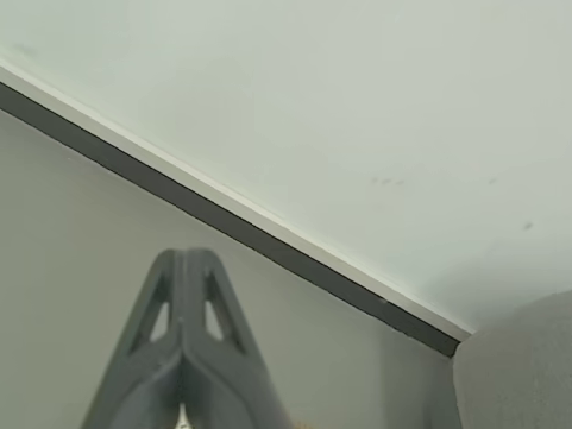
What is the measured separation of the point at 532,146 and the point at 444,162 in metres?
0.099

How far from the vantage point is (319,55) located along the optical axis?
68.5 cm

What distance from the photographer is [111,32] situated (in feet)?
2.180

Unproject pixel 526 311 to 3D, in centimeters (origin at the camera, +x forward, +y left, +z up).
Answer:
(75.5, -28.8, -12.0)

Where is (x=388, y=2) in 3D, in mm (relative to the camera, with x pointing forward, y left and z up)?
(649, -105, 223)

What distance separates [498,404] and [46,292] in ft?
1.738

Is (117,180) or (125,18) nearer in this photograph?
(125,18)

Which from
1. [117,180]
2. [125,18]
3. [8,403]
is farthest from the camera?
[117,180]

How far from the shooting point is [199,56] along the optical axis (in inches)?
26.97

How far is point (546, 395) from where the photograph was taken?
26.08 inches

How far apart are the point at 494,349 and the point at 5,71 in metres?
0.699

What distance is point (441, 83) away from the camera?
2.324 ft

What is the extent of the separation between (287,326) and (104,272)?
274mm

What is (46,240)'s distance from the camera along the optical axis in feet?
2.106

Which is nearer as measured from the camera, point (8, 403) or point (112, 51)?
point (8, 403)

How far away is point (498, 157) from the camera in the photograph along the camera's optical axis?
2.522 ft

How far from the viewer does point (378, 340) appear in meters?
0.913

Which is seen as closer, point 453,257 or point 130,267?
point 130,267

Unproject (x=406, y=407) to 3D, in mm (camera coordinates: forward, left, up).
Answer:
(847, -169, -275)

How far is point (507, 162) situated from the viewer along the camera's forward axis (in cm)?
77.3

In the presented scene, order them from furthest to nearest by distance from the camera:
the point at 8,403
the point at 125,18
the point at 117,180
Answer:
the point at 117,180 > the point at 125,18 > the point at 8,403

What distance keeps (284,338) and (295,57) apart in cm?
36.4

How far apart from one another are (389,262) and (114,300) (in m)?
0.419
